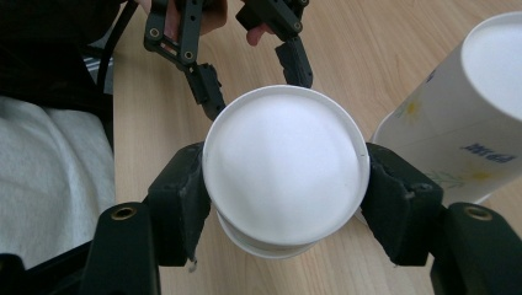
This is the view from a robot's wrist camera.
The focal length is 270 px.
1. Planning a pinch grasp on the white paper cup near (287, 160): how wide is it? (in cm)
5.3 centimeters
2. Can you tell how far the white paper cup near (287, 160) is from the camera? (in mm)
87 millimeters
